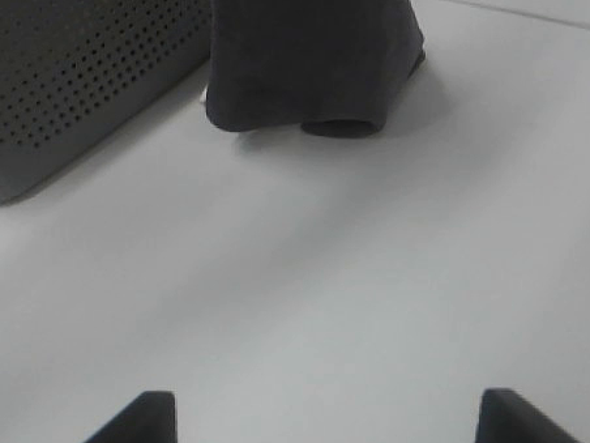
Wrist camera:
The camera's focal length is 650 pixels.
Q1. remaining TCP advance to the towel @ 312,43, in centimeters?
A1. around 31.7 centimeters

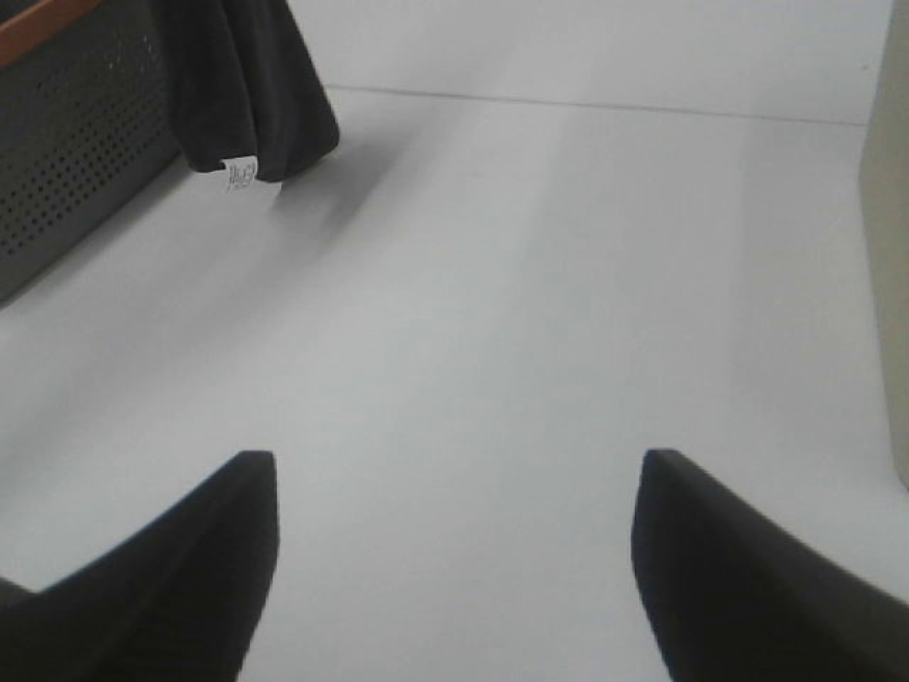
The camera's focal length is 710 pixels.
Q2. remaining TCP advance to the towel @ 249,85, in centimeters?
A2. around 42.5 centimeters

